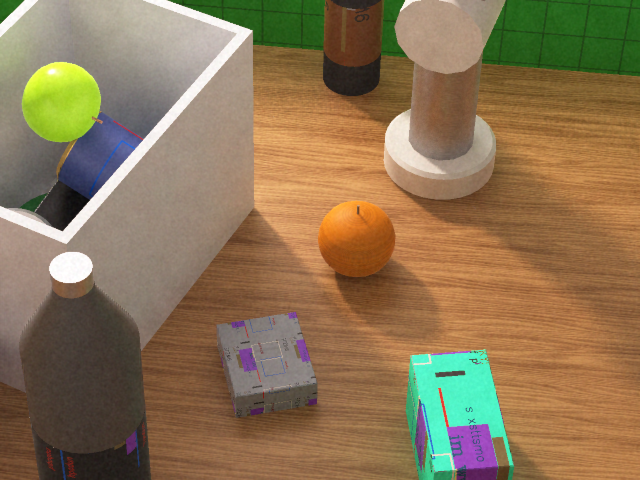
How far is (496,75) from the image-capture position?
1.876m

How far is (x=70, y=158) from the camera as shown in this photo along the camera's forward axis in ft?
5.229

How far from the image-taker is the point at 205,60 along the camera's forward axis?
1.613 metres

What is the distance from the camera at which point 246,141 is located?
1653 mm

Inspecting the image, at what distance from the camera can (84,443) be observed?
1317 mm

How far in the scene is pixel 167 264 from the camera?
5.199 ft

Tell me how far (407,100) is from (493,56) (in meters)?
0.311

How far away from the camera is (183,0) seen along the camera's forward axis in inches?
83.15

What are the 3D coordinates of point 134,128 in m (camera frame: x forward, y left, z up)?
(1.724, 0.180, 0.108)

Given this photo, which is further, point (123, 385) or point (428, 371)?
point (428, 371)

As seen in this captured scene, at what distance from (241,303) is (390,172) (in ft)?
0.722

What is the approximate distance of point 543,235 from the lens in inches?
67.41

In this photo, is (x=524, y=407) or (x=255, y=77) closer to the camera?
(x=524, y=407)

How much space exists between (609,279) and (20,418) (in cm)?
56.1

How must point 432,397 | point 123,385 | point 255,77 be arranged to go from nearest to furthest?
1. point 123,385
2. point 432,397
3. point 255,77

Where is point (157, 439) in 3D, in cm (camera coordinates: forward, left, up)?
(153.0, 14.0, -17.2)

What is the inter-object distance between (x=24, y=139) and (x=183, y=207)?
0.193 metres
